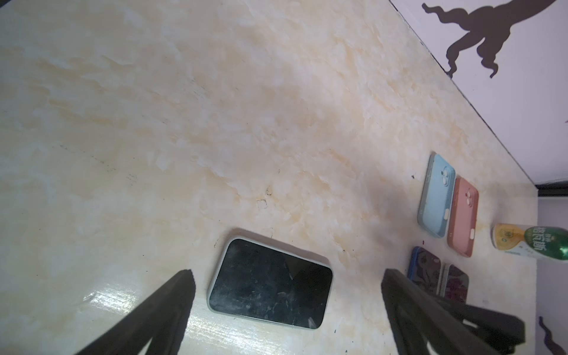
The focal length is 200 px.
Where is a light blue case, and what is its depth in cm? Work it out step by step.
Location: (436, 191)
Edge pixels: (430, 233), (445, 160)
Size in pixels = √((445 - 430)² + (233 - 160)²) = 75 px
Physical size ≈ 15.7 cm
Distance = focal length · physical size / size in pixels = 200 · 15.7 / 75 = 41.9 cm
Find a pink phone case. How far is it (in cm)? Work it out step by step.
Location: (466, 195)
Edge pixels: (459, 253), (468, 182)
Size in pixels = √((468 - 459)² + (253 - 182)²) = 72 px
Physical size ≈ 15.3 cm
Distance = focal length · physical size / size in pixels = 200 · 15.3 / 72 = 42.5 cm
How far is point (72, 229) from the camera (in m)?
0.174
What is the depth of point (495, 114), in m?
0.563
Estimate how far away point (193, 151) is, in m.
0.224
